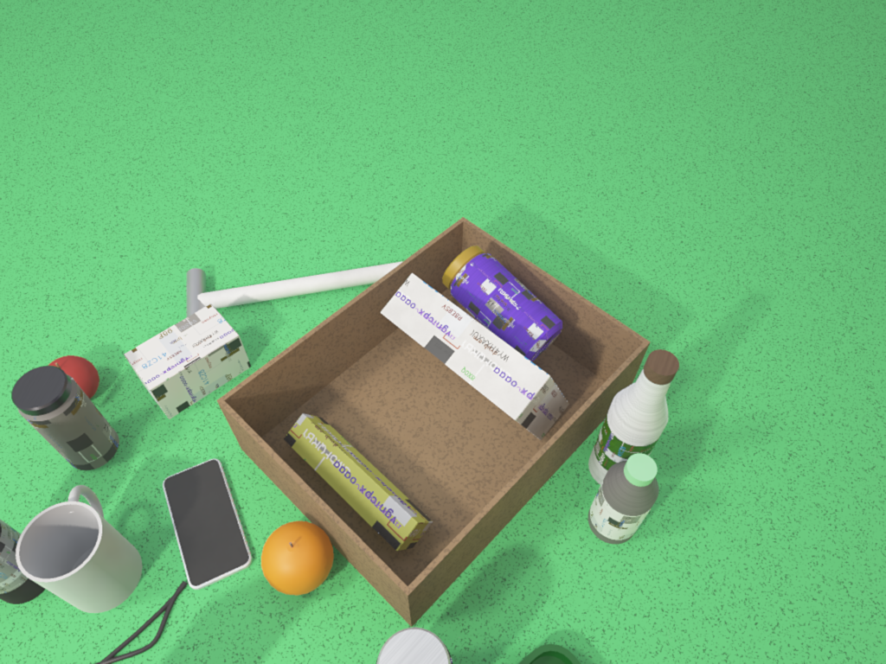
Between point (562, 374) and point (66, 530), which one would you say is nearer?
point (66, 530)

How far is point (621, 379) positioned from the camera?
80.0 centimetres

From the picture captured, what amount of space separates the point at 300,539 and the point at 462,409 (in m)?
0.269

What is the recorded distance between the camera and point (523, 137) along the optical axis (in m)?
1.211

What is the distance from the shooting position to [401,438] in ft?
2.800

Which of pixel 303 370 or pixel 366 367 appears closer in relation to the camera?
pixel 303 370

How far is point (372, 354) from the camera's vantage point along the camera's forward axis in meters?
0.929

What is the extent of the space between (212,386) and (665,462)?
1.918ft

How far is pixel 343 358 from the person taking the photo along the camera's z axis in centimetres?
89.1

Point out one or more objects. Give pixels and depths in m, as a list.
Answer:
- box (358, 482): 0.763 m
- bottle (635, 416): 0.697 m

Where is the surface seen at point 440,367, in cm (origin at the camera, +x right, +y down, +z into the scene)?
(-0.3, 4.8, 91.7)

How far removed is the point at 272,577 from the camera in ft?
2.302

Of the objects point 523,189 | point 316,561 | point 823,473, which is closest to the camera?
point 316,561

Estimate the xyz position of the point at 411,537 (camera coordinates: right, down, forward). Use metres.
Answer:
(-0.034, 0.224, 0.741)

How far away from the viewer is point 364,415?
2.863 ft

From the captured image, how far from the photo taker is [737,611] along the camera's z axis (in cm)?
73.6

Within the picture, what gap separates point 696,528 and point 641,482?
174 millimetres

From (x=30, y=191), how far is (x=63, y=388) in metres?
0.564
